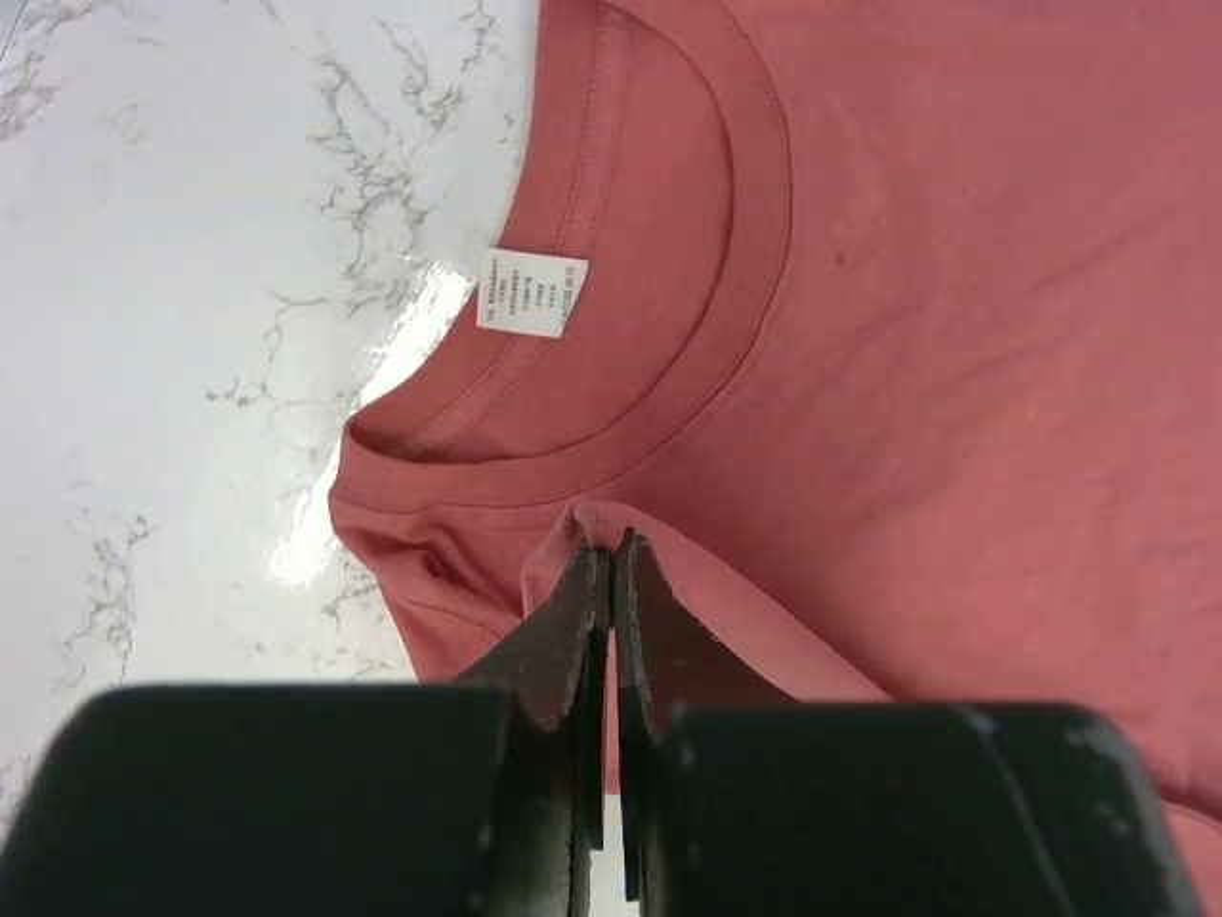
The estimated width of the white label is 31 mm.
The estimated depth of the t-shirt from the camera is 269 mm.
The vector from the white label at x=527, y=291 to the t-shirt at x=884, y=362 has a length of 129 mm.
